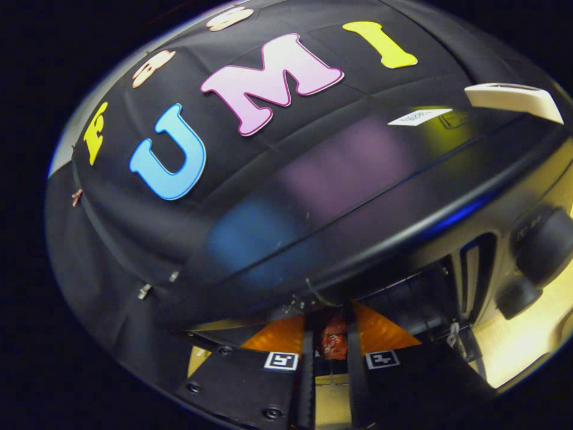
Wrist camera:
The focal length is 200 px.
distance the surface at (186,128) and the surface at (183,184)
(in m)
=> 0.210 meters
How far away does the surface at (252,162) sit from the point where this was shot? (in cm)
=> 54.8 centimeters
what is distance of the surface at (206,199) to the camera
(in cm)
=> 61.4 centimeters
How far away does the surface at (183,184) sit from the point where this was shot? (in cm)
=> 59.4 centimeters
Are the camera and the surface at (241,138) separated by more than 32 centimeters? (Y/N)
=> Y
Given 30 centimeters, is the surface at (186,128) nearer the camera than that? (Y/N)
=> N
